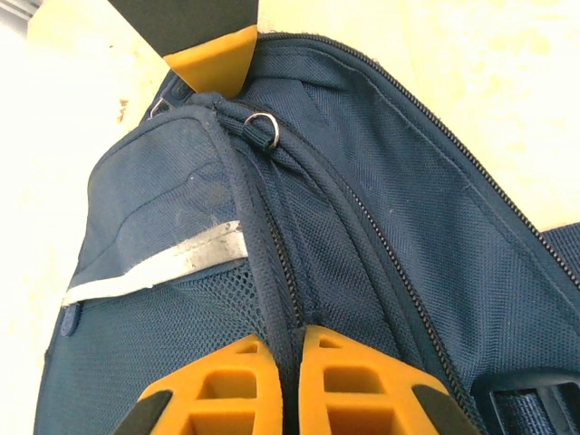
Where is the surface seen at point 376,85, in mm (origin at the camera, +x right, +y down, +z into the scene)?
(43, -64, 171)

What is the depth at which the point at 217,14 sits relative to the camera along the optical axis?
0.371ft

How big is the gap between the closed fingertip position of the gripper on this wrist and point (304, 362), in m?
0.022

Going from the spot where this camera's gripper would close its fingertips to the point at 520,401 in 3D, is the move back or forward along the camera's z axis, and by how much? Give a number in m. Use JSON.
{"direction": "forward", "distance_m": 0.031}

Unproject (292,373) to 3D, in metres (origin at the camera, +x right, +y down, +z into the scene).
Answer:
(0.001, 0.033, 0.076)

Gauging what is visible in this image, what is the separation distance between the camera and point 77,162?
40.2 centimetres

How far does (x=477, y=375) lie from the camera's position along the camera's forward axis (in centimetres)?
13.5

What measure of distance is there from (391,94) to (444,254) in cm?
7.8

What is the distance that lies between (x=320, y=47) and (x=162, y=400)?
0.542 ft

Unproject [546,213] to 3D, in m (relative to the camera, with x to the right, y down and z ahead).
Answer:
(0.112, -0.002, 0.152)

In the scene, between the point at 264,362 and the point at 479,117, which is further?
the point at 479,117

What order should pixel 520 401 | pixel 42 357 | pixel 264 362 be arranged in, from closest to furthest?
pixel 264 362
pixel 520 401
pixel 42 357

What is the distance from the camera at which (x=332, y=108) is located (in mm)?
179

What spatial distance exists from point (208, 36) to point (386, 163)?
9.7 cm

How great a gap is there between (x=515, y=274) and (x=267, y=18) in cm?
23.6

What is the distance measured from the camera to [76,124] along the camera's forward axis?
0.419 metres

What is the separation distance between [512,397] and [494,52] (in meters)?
0.154

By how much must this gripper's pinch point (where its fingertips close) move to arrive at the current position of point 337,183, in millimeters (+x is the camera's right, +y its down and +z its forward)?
(19, -48, 51)

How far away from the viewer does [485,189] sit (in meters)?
0.147

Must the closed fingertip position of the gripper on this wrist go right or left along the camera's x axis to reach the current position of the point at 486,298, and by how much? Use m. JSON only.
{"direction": "right", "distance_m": 0.078}

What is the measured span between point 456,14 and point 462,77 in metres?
0.036

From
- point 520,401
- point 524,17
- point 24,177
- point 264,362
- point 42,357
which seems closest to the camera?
point 264,362

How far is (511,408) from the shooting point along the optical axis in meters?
0.125

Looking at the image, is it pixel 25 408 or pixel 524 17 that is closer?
pixel 524 17

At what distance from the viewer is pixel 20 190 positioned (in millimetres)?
487

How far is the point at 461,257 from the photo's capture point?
14.8 centimetres

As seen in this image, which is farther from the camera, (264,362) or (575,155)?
(575,155)
